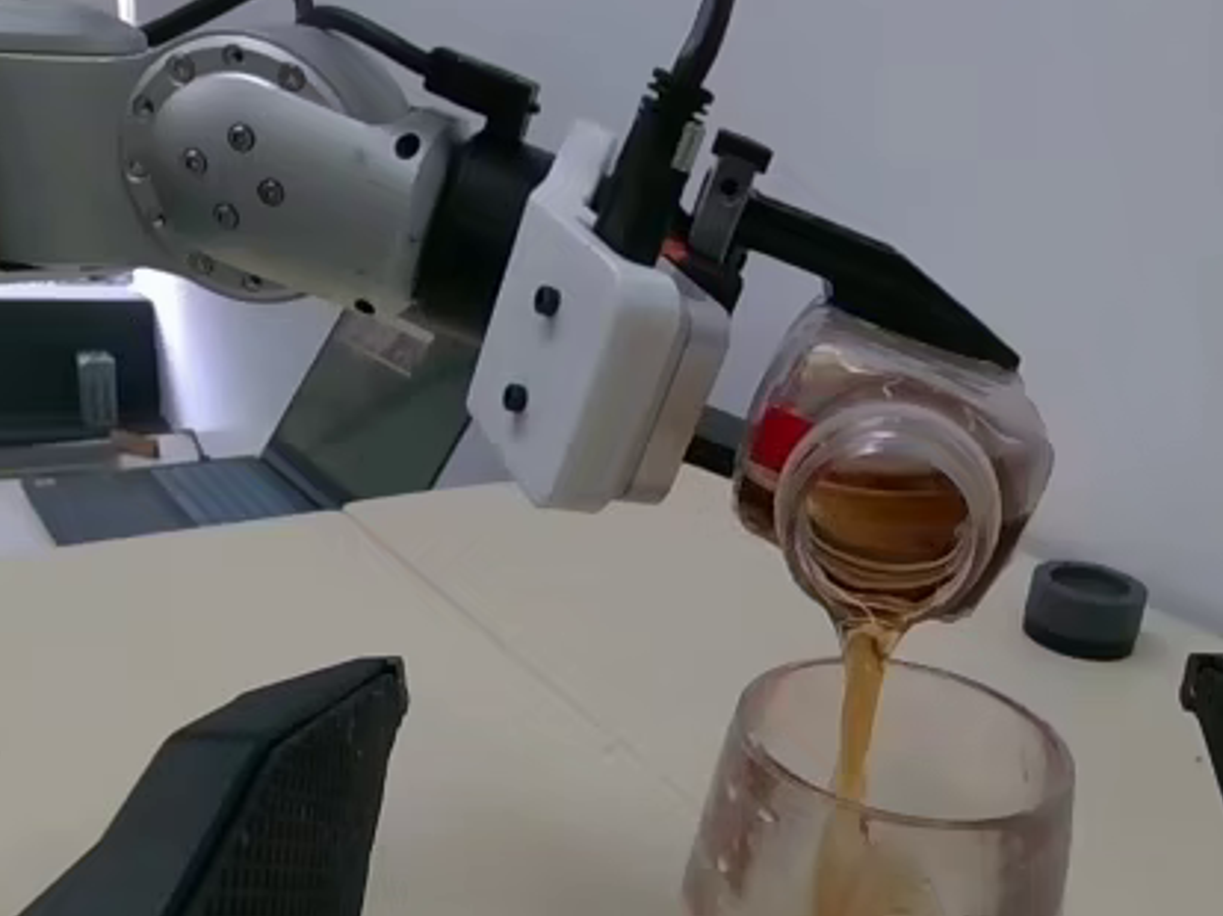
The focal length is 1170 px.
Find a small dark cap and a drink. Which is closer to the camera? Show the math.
Small dark cap: at (1085, 610), depth: about 61.4 cm
Drink: at (849, 734), depth: about 24.4 cm
Comparison: 24.4 < 61.4
Closer: drink
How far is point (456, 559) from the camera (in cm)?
66.9
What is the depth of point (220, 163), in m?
0.236
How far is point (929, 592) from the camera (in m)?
0.216
